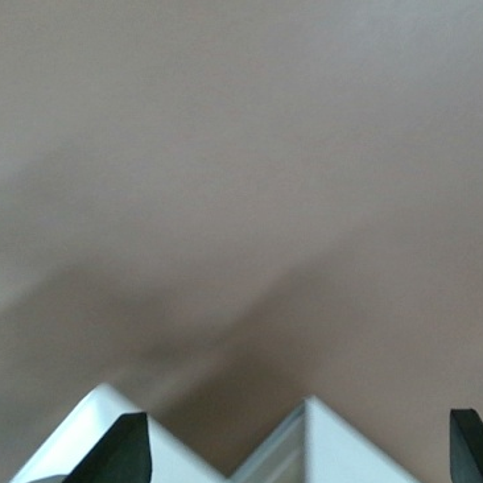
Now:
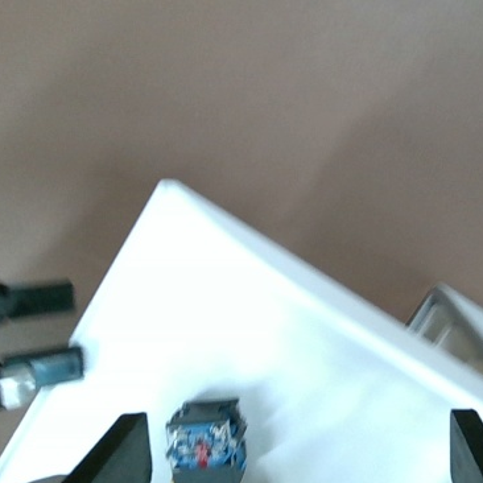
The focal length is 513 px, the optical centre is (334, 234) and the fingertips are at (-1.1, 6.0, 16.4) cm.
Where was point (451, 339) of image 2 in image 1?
[285, 476]
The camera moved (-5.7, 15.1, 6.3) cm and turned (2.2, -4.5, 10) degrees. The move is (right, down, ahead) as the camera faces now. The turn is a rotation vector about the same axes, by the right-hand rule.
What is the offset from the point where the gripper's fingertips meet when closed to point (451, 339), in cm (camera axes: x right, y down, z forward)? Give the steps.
Match in image 1: (285, 476)
Lens distortion: small
Without the rotation = (285, 476) rotated by (-2.2, 4.5, -10) degrees = (370, 502)
Shift in y = 502 - 339 = 163 px
Pixels from centre = 502 - 234 = 268 px
Depth = (focal length * move down - pixels from centre * move ahead) / shift = (513 * 15.1 - 268 * 6.3) / 163 = (7746.3 - 1688.4) / 163 = 6057.9 / 163 = 37.2 cm
Right of the camera = (x - centre x) * depth / focal length = (451 - 334) * 37.2 / 513 = 8.5 cm
Down from the camera = (y - centre y) * depth / focal length = (339 - 234) * 37.2 / 513 = 7.6 cm
Offset = (right, down, depth) - fingertips = (8.5, 7.6, 37.2) - (-1.1, 6.0, 16.4) = (9.6, 1.6, 20.8) cm
If I closed now, would that point be between the fingertips? no
